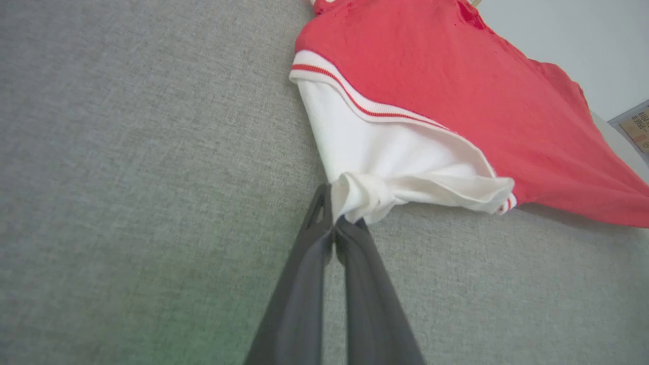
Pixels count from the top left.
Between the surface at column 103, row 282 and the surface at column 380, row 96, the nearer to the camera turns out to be the surface at column 103, row 282.
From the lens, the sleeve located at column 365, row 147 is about 0.140 m away.
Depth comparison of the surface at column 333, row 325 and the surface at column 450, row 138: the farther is the surface at column 450, row 138.
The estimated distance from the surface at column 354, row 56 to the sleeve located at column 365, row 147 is 0.071 m.
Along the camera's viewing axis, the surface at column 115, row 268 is 0.087 m out.
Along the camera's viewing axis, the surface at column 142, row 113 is 0.108 m out.
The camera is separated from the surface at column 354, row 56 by 0.168 m.
